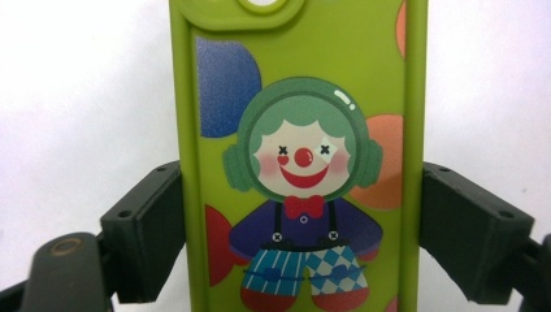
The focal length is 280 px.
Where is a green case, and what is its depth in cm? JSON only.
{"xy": [299, 73], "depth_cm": 7.7}
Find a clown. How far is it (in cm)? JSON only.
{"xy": [304, 154], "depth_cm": 7.9}
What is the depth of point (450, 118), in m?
0.140
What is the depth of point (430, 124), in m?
0.140
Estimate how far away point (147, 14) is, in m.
0.149
